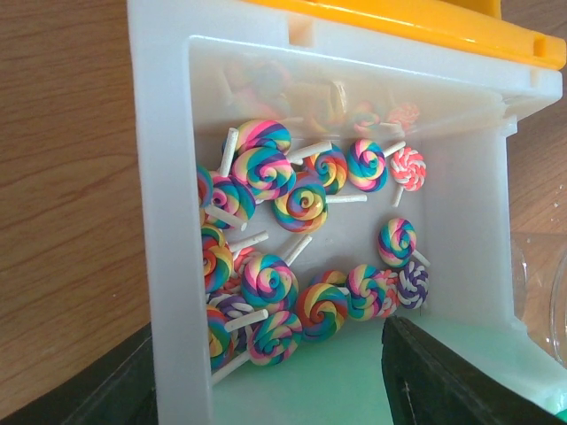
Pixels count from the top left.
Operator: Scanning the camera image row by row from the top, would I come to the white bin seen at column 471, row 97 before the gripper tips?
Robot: Yes.
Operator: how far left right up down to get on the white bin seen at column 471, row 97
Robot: Approximately 0.064 m to the right and 0.058 m up.
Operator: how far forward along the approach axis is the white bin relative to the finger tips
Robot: Something like 0.051 m.
